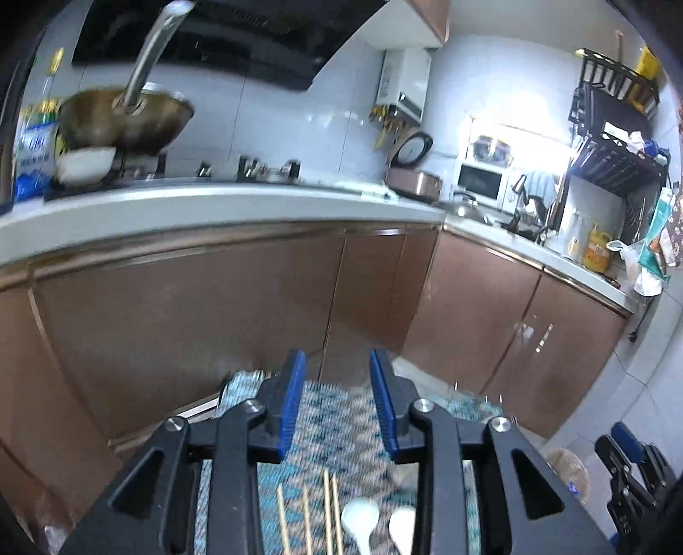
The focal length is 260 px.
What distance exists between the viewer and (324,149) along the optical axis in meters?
1.101

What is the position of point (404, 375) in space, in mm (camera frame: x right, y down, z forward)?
(336, 443, 1241)

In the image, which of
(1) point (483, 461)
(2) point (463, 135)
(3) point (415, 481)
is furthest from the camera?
(2) point (463, 135)

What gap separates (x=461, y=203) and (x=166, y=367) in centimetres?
116.2

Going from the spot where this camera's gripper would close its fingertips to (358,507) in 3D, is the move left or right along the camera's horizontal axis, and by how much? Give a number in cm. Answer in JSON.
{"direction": "right", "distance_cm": 2.7}

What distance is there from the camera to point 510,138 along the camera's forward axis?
114.9 cm

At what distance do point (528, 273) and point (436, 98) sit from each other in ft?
4.193

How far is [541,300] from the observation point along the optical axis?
76.2cm

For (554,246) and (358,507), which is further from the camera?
(554,246)

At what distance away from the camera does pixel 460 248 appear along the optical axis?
3.118ft

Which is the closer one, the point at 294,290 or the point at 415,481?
the point at 415,481

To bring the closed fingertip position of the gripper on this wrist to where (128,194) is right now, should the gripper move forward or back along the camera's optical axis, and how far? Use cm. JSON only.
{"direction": "forward", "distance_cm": 8.5}

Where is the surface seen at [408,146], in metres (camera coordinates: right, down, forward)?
(0.406, -0.809, 1.315)

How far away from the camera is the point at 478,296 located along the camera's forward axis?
934mm

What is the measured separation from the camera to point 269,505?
25.1 cm

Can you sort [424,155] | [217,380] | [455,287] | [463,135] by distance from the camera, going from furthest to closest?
[424,155] → [463,135] → [455,287] → [217,380]

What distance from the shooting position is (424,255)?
0.960m

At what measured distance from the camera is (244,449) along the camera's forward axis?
5.9cm

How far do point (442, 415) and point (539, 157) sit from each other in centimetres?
172.3

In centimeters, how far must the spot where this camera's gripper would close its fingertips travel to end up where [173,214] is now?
27.0

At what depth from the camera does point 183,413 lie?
390mm

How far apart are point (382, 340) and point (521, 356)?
1.929ft

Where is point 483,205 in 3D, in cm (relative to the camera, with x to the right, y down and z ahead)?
(82.4, -46.3, 127.8)

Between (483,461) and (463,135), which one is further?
(463,135)

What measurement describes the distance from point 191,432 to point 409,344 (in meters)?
1.210

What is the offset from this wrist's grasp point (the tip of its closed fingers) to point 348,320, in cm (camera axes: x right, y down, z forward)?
(3.0, 5.7, 58.6)

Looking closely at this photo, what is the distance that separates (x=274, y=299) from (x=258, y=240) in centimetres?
12.3
